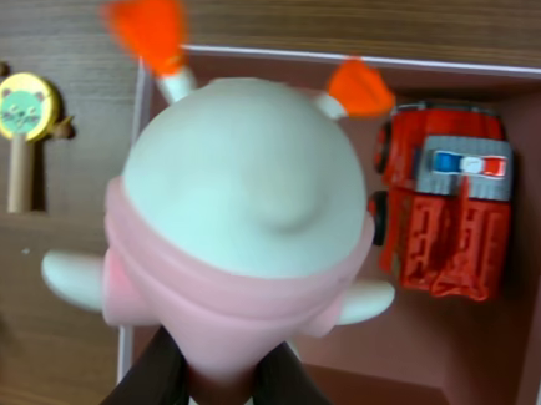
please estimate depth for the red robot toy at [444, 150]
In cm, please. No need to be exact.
19 cm
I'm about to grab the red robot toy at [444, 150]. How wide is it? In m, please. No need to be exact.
0.07 m
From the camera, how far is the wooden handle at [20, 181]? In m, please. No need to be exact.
0.29 m
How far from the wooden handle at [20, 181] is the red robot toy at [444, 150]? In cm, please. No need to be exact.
27 cm
